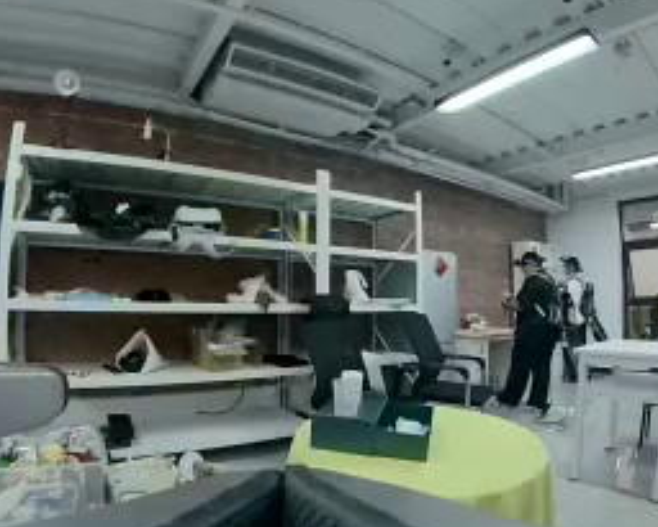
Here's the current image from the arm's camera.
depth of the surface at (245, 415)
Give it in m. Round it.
3.0
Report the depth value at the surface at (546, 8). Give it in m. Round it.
2.3
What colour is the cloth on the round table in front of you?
The cloth on the round table is yellow-green.
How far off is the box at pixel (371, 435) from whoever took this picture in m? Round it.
0.8
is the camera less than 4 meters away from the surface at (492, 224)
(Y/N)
N
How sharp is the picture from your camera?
Rather blurry, with little fine detail.
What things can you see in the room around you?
I can see metal shelves holding assorted items, office chairs, a round table with a dark box on it, a white table, two people, a brick wall, and an air conditioner and lights on the ceiling.
